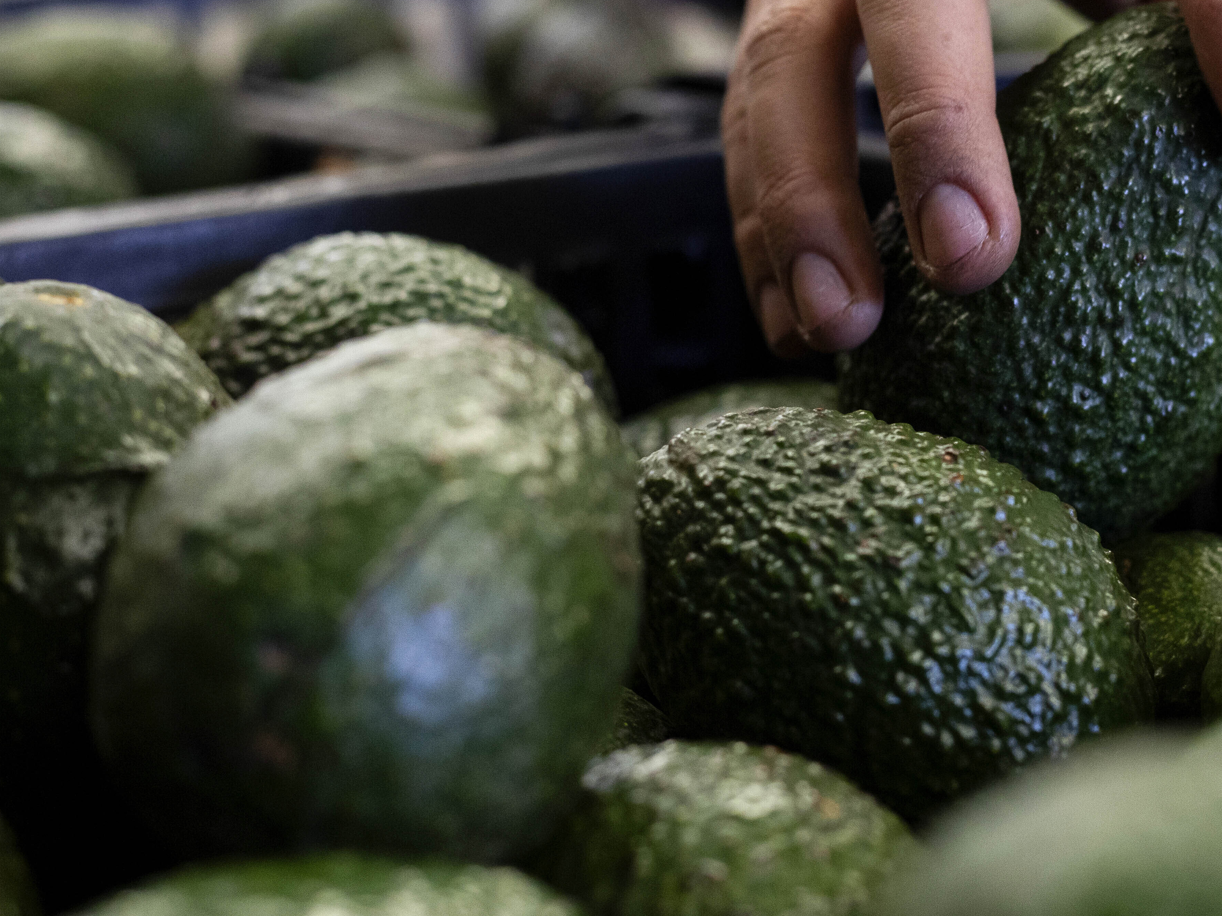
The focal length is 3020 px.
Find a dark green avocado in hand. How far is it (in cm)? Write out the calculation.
Pixel: (1095, 283)
Endpoints: (1026, 477), (1183, 21)
Span in the image = sqrt((1183 - 1026)^2 + (477 - 21)^2) = 482 px
Real span: about 7.9 cm
Depth = focal length * real span / span in the image = 3020 * 7.9 / 482 = 49.5 cm
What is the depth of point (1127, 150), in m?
0.493
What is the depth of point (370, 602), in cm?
37.7
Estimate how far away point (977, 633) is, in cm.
44.2
